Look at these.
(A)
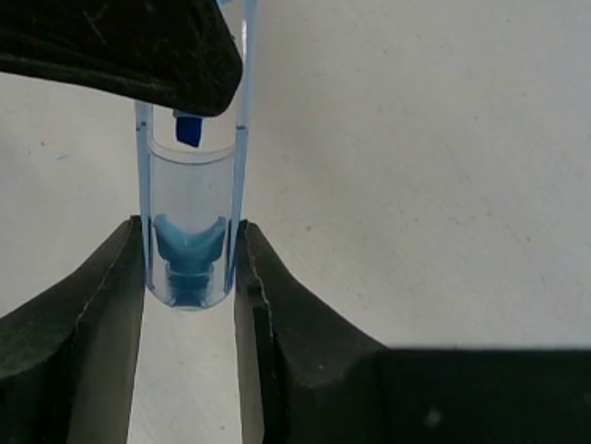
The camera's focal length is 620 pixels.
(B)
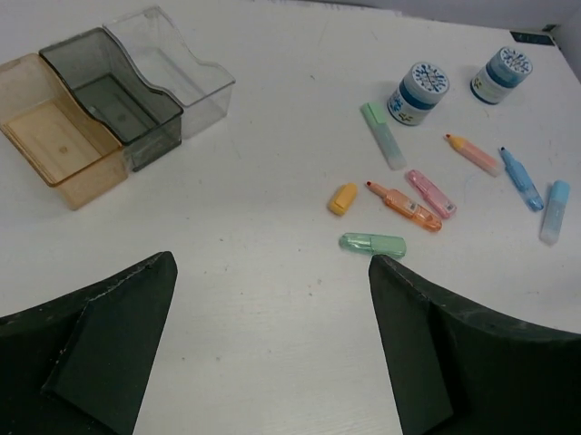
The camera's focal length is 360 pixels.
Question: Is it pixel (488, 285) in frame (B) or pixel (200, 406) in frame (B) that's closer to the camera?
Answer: pixel (200, 406) in frame (B)

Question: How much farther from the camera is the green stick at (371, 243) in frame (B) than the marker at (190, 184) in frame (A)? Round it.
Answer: 32 centimetres

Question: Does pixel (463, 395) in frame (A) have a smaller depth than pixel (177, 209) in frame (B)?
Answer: yes

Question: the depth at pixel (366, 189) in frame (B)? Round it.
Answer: approximately 49 centimetres

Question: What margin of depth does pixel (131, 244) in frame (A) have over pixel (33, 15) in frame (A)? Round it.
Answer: approximately 3 centimetres

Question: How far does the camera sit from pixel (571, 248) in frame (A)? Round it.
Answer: approximately 36 centimetres

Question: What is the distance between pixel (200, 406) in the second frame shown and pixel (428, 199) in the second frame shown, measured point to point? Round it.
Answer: approximately 39 centimetres

